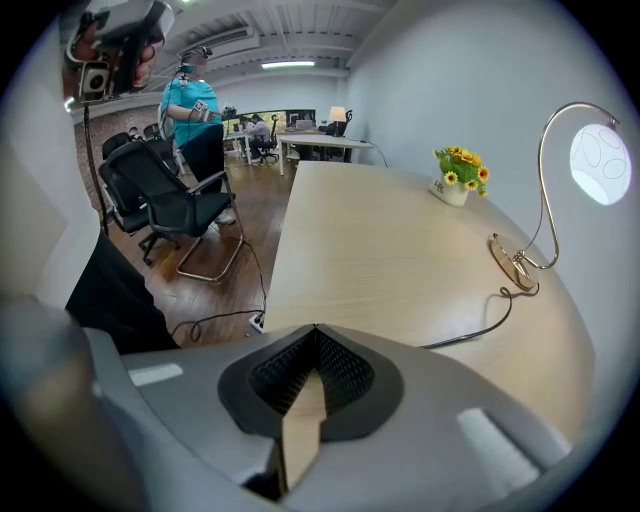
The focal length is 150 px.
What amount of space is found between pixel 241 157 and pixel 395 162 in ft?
13.841

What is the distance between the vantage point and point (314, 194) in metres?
0.314

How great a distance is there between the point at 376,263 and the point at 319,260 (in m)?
0.073

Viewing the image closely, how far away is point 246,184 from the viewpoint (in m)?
2.202

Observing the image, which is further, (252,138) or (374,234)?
(252,138)

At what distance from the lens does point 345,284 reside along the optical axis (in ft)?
0.530

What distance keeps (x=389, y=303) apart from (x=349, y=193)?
0.263 metres

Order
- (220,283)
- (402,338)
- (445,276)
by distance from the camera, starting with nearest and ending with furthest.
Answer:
(402,338) < (445,276) < (220,283)

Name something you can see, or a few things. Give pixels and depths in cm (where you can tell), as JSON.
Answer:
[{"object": "lit desk lamp", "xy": [598, 163]}, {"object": "counter", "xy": [380, 250], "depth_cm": 20.3}]

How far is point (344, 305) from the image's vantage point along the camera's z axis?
0.474ft

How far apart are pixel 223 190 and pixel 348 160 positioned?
6.188 feet

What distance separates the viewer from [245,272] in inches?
40.48

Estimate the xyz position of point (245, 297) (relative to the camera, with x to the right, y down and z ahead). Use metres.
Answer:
(-0.483, 0.291, 0.893)

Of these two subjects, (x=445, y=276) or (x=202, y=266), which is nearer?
(x=445, y=276)

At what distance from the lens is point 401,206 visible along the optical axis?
30.5 centimetres

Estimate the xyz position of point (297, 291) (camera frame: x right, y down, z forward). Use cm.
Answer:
(-2.4, 4.1, 15.3)

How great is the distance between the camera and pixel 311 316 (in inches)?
5.33

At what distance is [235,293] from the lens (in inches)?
35.65
